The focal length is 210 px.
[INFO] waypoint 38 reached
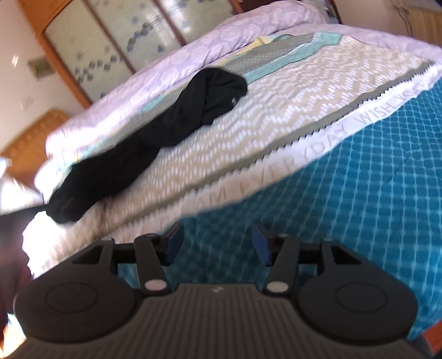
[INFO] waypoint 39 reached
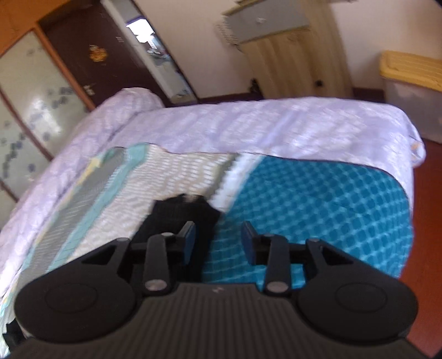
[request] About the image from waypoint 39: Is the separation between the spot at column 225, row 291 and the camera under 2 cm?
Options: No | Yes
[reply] No
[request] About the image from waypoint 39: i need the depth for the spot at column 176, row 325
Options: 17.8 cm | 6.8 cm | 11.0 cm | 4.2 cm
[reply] 4.2 cm
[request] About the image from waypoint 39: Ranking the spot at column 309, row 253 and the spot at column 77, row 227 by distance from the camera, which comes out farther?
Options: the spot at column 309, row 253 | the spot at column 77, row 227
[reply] the spot at column 77, row 227
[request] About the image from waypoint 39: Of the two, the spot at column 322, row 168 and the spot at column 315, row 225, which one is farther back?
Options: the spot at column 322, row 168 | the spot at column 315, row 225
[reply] the spot at column 322, row 168
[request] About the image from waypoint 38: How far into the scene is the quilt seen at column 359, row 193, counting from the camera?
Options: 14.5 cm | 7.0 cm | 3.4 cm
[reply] 14.5 cm
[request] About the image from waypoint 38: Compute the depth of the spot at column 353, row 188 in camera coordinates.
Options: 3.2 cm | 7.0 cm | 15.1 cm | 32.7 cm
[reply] 15.1 cm
